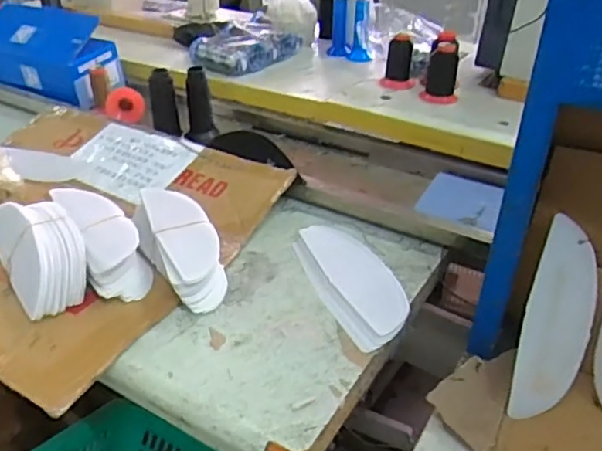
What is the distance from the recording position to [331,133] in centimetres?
107.8

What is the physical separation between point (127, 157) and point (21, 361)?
44.8 cm

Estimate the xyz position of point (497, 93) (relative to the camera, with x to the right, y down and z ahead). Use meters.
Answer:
(0.376, -0.255, 1.139)

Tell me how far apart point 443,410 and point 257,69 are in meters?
0.85

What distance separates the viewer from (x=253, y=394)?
23.56 inches

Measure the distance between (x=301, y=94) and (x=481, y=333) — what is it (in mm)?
579

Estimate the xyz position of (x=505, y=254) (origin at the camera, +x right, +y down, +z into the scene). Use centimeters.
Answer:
(22.7, 3.2, 66.2)

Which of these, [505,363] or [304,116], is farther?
[304,116]

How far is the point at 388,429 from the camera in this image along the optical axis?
1.35 meters

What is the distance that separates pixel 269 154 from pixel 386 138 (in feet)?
0.69

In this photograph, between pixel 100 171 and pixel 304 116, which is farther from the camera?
pixel 304 116

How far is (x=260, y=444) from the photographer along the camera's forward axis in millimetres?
552

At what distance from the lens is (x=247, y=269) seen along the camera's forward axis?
0.78 metres

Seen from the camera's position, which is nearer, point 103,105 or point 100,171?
point 100,171

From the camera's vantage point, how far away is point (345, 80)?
1203mm

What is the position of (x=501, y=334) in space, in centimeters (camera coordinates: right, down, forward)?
(23.8, 12.9, 70.3)

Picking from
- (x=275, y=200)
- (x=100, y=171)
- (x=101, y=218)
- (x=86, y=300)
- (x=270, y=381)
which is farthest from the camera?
(x=100, y=171)

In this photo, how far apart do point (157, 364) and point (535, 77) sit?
477mm

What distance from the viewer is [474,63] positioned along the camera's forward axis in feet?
3.98

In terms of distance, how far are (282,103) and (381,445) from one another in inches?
31.61

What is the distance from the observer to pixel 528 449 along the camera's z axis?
2.011ft

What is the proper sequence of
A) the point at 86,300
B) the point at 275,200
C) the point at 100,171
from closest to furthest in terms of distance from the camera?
the point at 86,300, the point at 275,200, the point at 100,171

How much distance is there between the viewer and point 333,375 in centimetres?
62.5
